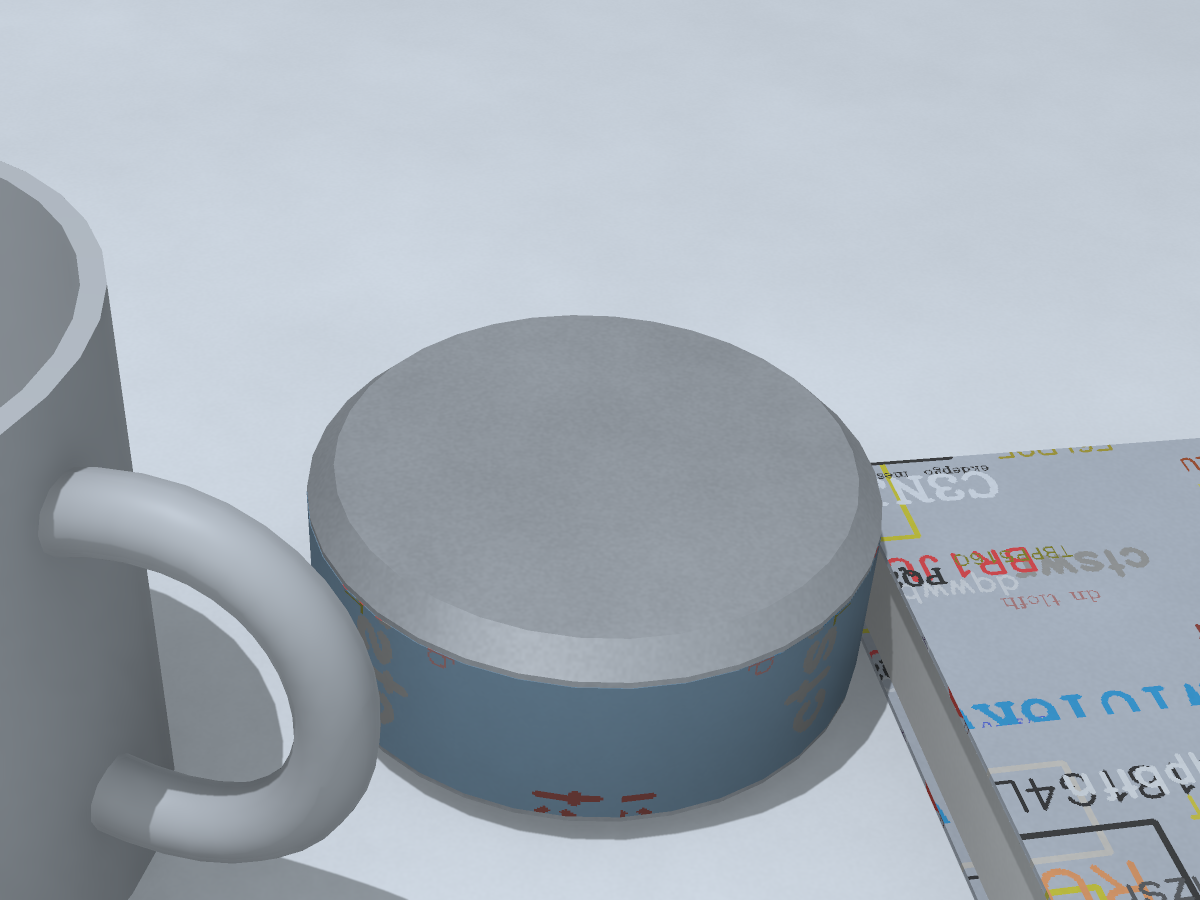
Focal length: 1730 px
From the camera's viewpoint, the farther of the can located at [597, 563] and the mug located at [101, 611] is the can.
The 3D distance between the spot at [182, 747] and the can located at [597, 563] comes to 0.07 m.
The spot at [413, 685] lies at roughly 0.23 m from the camera.
For the spot at [182, 747] versus the spot at [124, 574], closer to the camera is the spot at [124, 574].
The straight-line distance between the mug located at [101, 611] and the spot at [413, 685] is 0.05 m.
